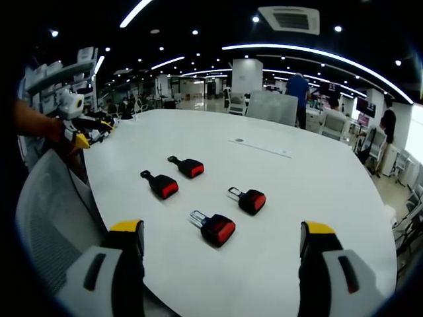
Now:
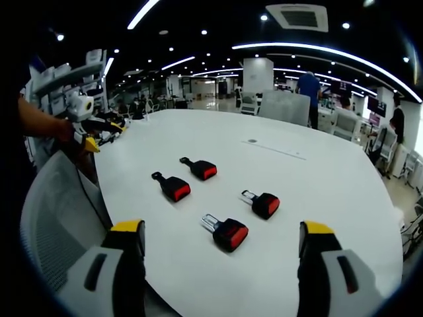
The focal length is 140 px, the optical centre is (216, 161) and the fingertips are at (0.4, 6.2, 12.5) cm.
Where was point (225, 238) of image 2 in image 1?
[213, 233]
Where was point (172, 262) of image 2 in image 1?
[162, 258]
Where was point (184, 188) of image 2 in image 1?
[172, 186]
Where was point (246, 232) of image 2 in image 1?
[234, 227]
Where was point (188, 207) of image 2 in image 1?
[176, 204]
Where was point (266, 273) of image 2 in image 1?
[255, 268]
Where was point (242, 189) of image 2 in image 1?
[228, 186]
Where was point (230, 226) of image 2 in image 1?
[218, 221]
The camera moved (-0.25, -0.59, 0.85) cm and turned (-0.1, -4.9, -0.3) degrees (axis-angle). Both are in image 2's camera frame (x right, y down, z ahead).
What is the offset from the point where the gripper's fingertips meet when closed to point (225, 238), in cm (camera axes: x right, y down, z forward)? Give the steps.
Match in image 1: (213, 233)
Lens distortion: too large to triangulate
Estimated depth ≈ 19.8 cm
Right of the camera ≈ 1.5 cm
Down from the camera ≈ 12.1 cm
From the fingertips = (right, down, depth) − fingertips = (1.5, 12.1, 19.8) − (0.4, 6.2, 12.5) = (1.1, 5.9, 7.3) cm
Would closing now pinch that exact spot? no
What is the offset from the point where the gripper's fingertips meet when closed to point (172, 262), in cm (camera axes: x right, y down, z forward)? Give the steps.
Match in image 1: (162, 258)
Lens distortion: too large to triangulate
Estimated depth ≈ 17.7 cm
Right of the camera ≈ -7.2 cm
Down from the camera ≈ 16.5 cm
From the fingertips = (right, down, depth) − fingertips = (-7.2, 16.5, 17.7) − (0.4, 6.2, 12.5) = (-7.6, 10.3, 5.2) cm
Would closing now pinch that exact spot? no
